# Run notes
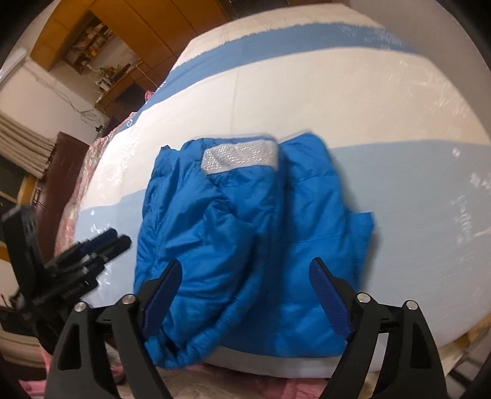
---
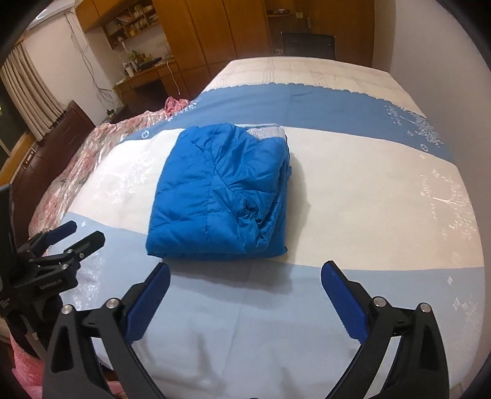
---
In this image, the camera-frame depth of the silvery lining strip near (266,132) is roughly 34.9 cm.
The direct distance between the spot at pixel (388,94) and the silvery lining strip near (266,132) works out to 70.8 cm.
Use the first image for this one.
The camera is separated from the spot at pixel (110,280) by 36.4 cm.
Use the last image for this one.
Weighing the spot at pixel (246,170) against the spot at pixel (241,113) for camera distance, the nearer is the spot at pixel (246,170).
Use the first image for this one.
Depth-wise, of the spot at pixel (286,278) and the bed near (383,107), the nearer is the spot at pixel (286,278).
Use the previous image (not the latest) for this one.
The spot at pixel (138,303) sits 6.9 cm from the camera.
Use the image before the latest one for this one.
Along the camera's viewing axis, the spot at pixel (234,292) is 15.9 cm out.
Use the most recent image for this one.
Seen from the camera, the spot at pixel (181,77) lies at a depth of 182.3 cm.
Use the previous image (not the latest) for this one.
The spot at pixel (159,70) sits 168.6 cm from the camera.
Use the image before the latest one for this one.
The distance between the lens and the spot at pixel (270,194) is 18.0 cm.
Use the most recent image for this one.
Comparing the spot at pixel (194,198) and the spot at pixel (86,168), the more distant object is the spot at pixel (86,168).
